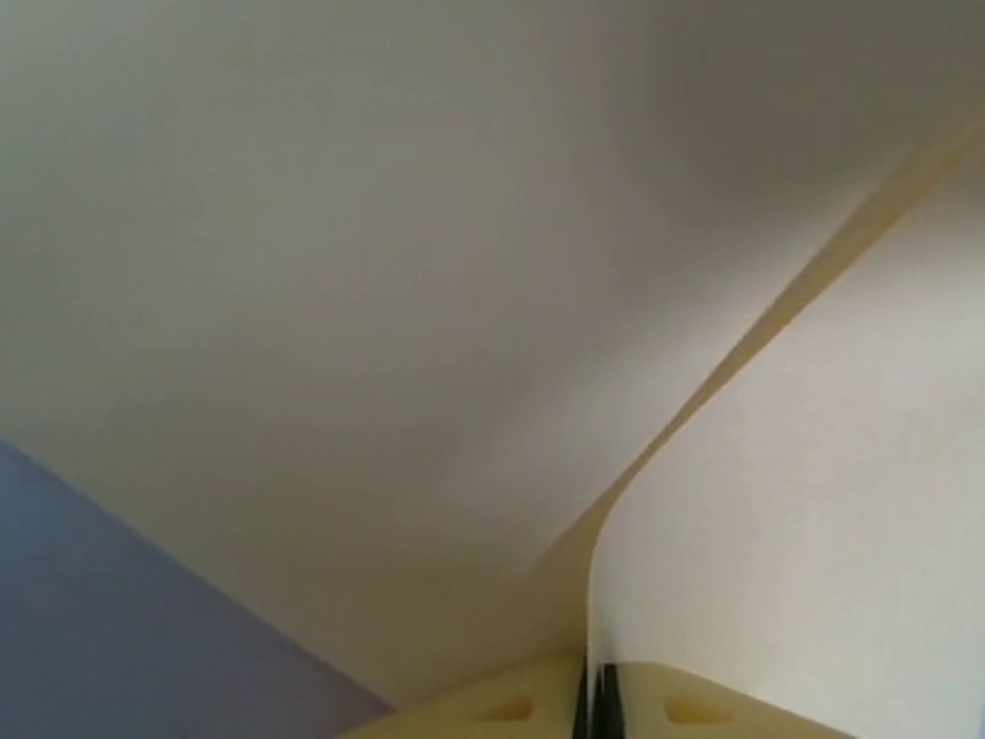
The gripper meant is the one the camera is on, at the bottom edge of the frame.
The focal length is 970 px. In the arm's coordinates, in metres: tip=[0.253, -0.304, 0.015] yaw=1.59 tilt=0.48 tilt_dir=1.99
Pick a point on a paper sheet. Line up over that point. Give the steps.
Paper sheet: pixel (440, 175)
Spot straight below the gripper: (595, 699)
Error right in the image ~ -0.015 m
Error up in the image ~ 0.052 m
Image right, in the arm's axes = (cos(yaw), sin(yaw)) = (cos(1.59), sin(1.59)) = (-0.019, 1.000)
Image up, in the arm's axes = (-sin(yaw), cos(yaw)) = (-1.000, -0.019)
Move = error right * image right + error up * image up = -0.015 * (-0.019, 1.000) + 0.052 * (-1.000, -0.019) = (-0.052, -0.016) m
New position = tip + move = (0.253, -0.304) + (-0.052, -0.016) = (0.201, -0.320) m
Length of the move = sqrt((-0.052)**2 + (-0.016)**2) = 0.054 m
Lined up already (within 0.02 m)? 0.054 >= 0.02, so no
